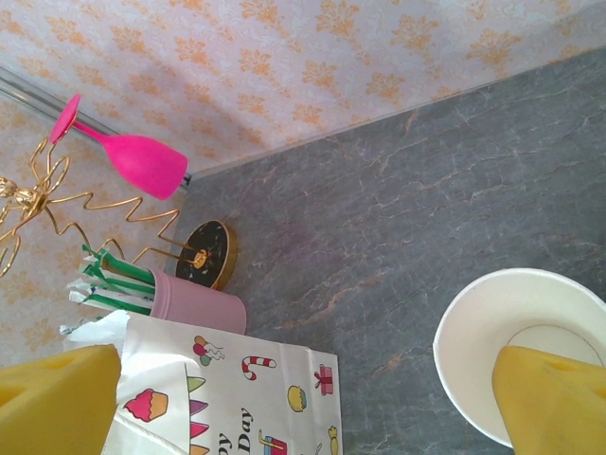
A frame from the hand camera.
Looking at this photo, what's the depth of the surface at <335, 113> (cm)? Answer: 60 cm.
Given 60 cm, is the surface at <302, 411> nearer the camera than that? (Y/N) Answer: Y.
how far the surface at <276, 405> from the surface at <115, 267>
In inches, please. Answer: 11 in.
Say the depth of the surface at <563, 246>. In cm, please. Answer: 35 cm.
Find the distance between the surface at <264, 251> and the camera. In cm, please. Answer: 61 cm.
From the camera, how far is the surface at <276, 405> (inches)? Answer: 13 in.
